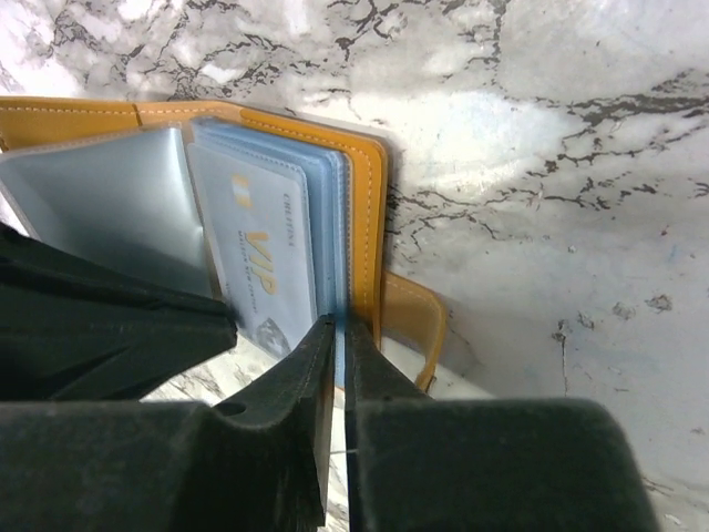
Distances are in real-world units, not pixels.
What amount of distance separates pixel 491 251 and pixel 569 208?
2.3cm

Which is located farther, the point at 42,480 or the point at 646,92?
the point at 646,92

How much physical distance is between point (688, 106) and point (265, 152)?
9.9cm

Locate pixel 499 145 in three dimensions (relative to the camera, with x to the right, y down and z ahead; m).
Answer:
(0.033, -0.029, 0.100)

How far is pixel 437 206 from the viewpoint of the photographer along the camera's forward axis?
117 mm

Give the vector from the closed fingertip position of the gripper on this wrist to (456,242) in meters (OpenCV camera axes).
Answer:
(0.033, -0.027, -0.031)

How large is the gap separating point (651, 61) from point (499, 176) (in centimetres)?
3.6

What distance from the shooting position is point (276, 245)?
5.53 inches

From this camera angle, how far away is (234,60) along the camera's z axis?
0.140 metres

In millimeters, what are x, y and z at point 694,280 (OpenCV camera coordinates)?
(69, 2, 88)

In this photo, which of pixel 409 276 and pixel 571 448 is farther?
pixel 409 276

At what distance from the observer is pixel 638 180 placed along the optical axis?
8.6cm

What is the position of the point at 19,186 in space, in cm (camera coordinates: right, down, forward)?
(-11.2, -2.7, 14.2)

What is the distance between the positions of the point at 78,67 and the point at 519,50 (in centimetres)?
20.9

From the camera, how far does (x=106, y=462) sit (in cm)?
3.1

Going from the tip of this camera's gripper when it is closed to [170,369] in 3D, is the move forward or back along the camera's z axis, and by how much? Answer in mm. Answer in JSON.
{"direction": "forward", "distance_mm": 23}

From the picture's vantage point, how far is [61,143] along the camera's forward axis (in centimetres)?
14.3

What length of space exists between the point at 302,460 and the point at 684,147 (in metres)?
0.094

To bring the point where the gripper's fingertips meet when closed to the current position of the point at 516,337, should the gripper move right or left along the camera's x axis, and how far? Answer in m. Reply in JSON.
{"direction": "right", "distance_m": 0.050}

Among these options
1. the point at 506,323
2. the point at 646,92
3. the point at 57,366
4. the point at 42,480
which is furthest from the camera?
the point at 57,366

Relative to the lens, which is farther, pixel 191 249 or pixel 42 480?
pixel 191 249

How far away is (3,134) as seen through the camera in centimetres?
15.2

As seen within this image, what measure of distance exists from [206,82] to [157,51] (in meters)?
0.029

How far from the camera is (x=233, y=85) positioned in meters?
0.146

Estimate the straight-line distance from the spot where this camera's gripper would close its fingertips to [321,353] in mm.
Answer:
34

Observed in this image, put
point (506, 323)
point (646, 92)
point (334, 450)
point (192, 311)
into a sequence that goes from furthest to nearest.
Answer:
point (334, 450)
point (192, 311)
point (506, 323)
point (646, 92)

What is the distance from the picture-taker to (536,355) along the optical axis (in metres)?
0.118
